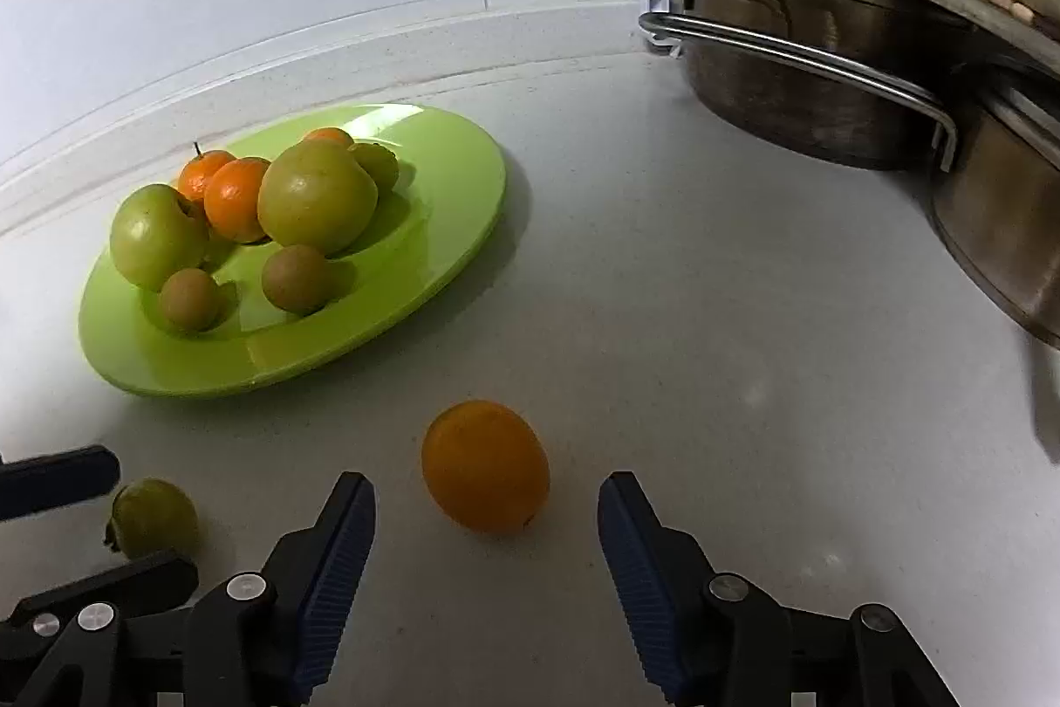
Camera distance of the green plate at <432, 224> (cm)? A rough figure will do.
22 cm
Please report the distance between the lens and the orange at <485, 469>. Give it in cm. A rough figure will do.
12 cm
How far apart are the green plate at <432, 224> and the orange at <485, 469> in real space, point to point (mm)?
123 mm
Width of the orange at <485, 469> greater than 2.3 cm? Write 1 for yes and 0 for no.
1
